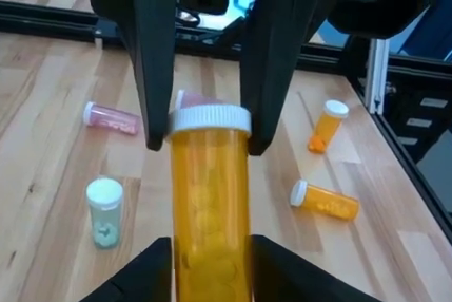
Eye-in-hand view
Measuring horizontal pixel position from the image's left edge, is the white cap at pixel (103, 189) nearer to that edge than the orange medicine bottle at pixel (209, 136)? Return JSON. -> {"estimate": "yes"}
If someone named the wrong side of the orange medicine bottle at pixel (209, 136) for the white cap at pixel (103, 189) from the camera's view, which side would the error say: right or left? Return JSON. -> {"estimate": "right"}
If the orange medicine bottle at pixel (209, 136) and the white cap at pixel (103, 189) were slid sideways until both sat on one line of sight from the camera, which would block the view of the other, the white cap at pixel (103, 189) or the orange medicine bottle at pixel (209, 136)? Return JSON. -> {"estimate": "the orange medicine bottle"}
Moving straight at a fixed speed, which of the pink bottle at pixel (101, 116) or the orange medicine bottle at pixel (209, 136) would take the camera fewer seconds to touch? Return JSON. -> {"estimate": "the orange medicine bottle"}
